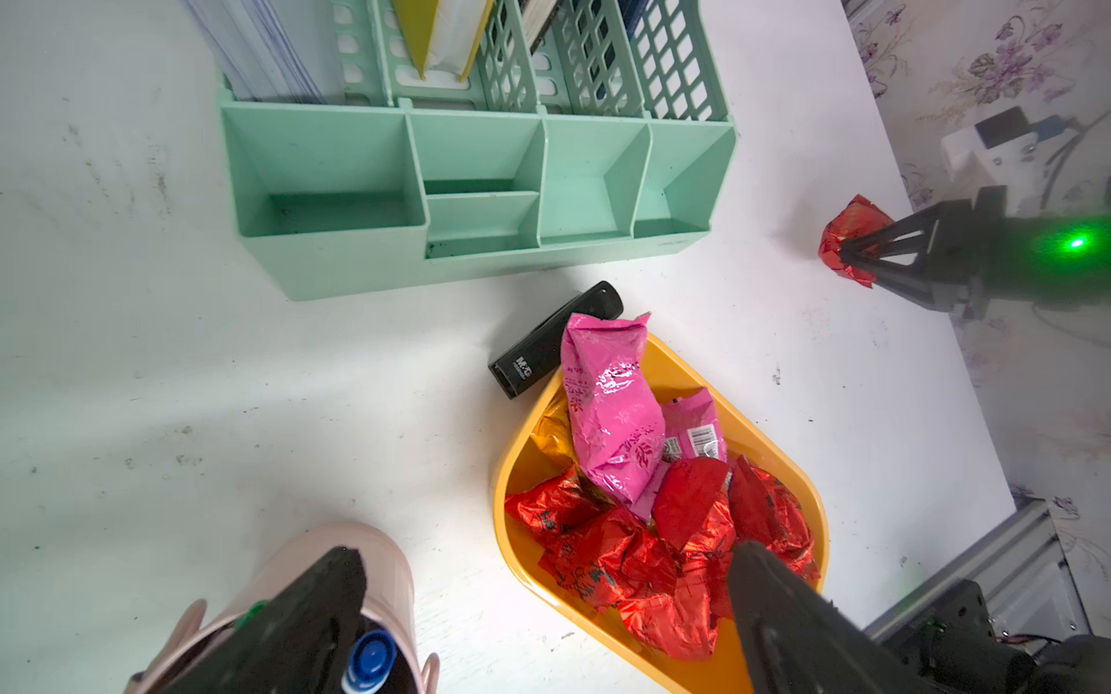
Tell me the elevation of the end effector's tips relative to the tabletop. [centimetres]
The tips are 18.9cm up.
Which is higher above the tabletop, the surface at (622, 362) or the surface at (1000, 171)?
It's the surface at (1000, 171).
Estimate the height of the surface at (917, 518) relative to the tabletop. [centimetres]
It's 0.0cm up.
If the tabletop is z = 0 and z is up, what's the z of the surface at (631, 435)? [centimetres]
Its height is 8.7cm.
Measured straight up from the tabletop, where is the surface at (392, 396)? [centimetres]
It's 0.0cm up.
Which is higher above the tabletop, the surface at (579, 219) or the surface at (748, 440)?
It's the surface at (748, 440).
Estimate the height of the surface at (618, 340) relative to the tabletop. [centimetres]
Its height is 10.3cm.
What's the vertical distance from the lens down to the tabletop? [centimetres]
It's 28.6cm up.
